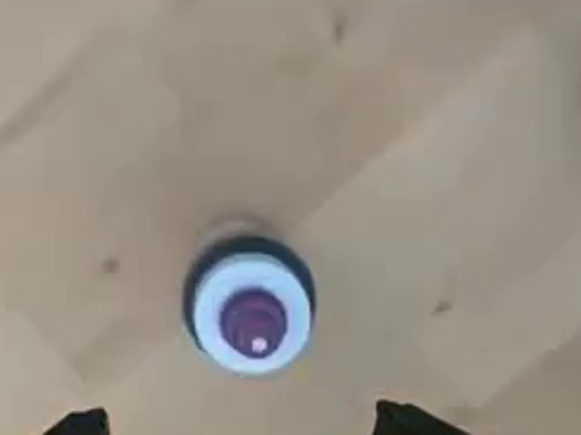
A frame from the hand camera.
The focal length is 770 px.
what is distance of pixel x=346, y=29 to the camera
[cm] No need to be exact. 28cm.
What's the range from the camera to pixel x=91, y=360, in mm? 278mm.
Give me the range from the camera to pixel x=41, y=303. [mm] 275mm.
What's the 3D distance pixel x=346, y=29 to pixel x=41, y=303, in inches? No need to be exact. 6in.
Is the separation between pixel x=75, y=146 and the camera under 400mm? Yes.
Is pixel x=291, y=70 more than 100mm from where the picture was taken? Yes.
